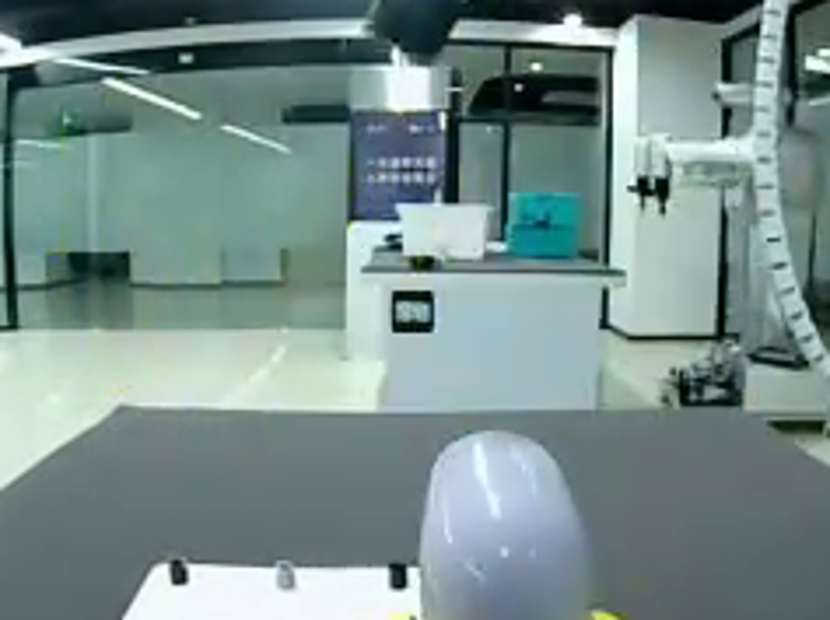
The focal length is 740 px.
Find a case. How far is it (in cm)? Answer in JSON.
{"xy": [502, 600], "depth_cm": 9.6}
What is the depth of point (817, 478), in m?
0.565
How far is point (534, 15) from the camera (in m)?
4.726
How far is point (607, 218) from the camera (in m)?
4.878
